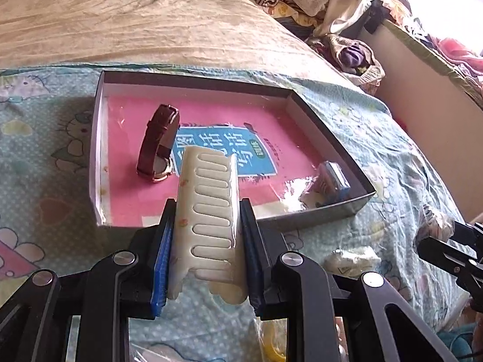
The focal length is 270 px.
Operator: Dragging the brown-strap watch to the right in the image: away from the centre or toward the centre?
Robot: Toward the centre
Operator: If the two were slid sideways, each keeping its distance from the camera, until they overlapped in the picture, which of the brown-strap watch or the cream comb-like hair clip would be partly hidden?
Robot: The brown-strap watch
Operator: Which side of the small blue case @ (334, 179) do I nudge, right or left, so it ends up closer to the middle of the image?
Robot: Right
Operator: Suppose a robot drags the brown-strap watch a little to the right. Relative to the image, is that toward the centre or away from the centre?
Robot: Toward the centre
